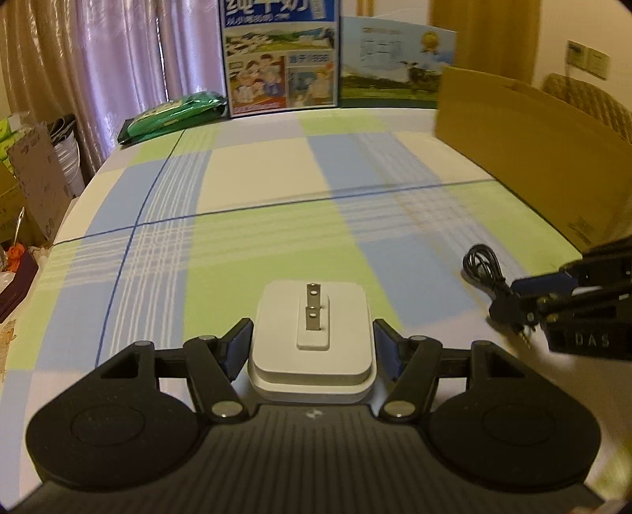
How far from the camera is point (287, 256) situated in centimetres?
24.2

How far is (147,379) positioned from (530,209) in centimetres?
40.6

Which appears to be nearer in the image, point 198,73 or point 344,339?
point 344,339

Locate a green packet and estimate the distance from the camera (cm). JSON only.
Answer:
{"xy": [173, 117], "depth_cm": 46.1}

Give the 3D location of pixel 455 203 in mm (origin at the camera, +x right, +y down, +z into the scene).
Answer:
(159, -56, 302)

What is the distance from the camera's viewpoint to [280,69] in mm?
470

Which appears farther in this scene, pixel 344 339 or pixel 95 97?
pixel 95 97

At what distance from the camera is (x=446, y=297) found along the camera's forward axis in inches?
8.10

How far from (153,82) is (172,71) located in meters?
0.106

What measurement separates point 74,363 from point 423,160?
45.4cm

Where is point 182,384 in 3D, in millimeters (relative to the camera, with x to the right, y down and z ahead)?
(-80, 79, 153)

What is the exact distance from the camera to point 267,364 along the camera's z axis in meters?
0.116

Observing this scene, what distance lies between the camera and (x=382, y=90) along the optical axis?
537 mm

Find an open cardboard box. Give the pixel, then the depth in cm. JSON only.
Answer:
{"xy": [533, 158], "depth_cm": 27.3}

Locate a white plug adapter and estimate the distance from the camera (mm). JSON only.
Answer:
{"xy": [312, 336], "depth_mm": 124}

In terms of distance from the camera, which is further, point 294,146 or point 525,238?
point 294,146

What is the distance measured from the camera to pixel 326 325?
129mm

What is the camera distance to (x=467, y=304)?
0.655ft

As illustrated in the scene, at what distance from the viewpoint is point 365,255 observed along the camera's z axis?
242 millimetres

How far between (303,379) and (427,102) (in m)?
0.654
